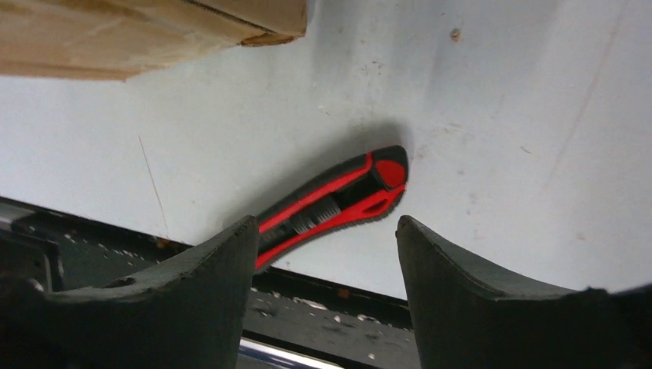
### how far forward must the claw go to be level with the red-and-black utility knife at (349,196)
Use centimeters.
approximately 3.7 cm

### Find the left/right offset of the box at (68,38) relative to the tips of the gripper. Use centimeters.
left by 9.7 cm

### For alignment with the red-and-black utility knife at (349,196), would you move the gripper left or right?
right

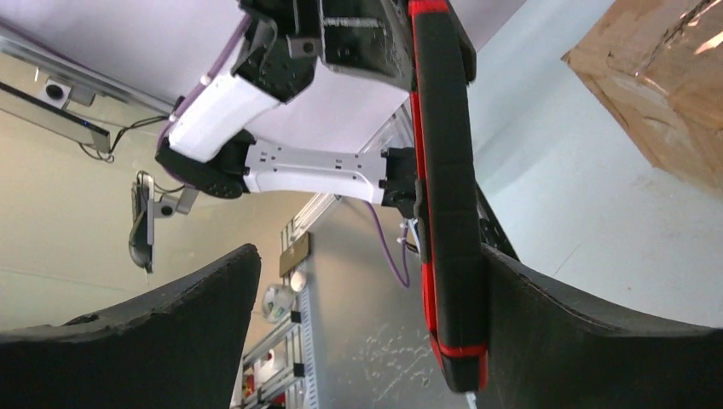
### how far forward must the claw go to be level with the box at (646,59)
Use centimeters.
approximately 13.6 cm

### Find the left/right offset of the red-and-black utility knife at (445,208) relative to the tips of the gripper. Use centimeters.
right by 2.7 cm

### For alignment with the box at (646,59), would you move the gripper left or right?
right

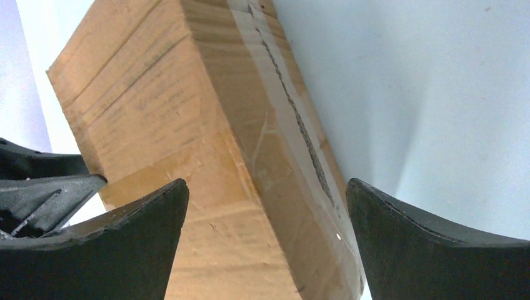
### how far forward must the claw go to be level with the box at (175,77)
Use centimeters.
approximately 6.4 cm

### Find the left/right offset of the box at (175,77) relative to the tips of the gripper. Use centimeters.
left by 5.8 cm

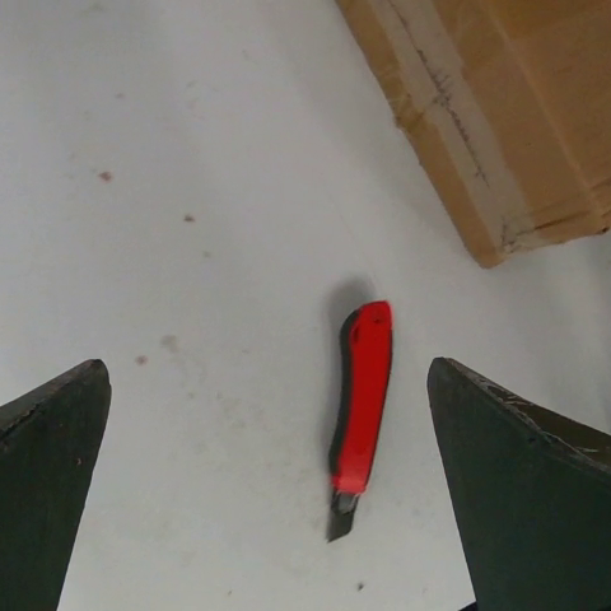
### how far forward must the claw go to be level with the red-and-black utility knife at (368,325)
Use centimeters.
approximately 16.6 cm

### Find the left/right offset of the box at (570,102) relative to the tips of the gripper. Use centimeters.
right by 18.4 cm

